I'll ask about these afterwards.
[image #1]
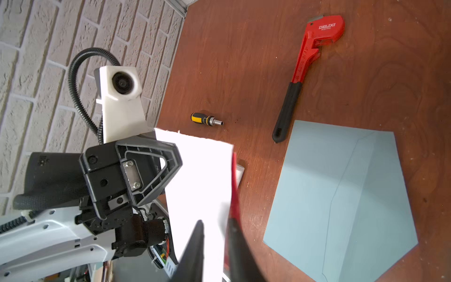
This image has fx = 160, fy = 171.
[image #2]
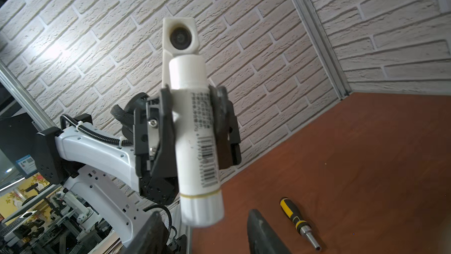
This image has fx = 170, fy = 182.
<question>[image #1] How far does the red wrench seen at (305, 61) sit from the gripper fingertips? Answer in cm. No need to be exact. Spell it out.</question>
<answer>Thirty-one centimetres.</answer>
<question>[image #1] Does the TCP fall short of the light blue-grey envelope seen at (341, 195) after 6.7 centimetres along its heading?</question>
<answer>Yes.</answer>
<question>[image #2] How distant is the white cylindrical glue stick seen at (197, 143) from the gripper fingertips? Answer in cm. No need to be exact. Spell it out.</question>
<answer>Four centimetres.</answer>
